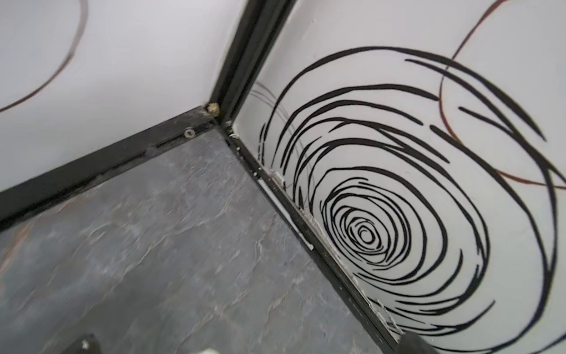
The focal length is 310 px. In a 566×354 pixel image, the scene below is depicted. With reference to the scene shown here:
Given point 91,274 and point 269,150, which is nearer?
point 91,274

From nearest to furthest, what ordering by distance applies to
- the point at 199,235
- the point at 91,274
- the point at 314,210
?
the point at 91,274, the point at 199,235, the point at 314,210

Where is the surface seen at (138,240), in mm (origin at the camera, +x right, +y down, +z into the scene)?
(-132, 54, 267)

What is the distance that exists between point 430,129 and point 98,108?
0.301m

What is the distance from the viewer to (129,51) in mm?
245

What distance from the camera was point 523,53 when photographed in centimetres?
24.2

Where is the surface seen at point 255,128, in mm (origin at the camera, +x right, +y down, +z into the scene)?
(-35, -54, 366)

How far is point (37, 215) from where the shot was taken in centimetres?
24.6

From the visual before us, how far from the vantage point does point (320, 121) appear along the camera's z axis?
327 millimetres

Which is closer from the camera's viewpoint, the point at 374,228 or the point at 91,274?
the point at 91,274

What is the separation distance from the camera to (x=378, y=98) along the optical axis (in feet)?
0.963

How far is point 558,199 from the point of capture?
250mm

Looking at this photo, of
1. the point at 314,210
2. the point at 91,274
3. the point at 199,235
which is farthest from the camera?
the point at 314,210

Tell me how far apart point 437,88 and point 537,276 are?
6.16 inches

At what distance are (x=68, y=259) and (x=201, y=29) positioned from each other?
22.1cm

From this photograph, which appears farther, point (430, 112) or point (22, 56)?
point (430, 112)

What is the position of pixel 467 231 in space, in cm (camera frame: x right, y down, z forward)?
(15.2, 4.2, 26.9)

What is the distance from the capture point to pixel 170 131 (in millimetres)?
335

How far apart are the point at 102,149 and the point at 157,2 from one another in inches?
6.01

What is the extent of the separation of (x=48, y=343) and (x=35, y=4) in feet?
0.702

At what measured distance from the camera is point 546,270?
25.5cm

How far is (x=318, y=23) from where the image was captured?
0.297 meters

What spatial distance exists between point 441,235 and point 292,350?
0.162m
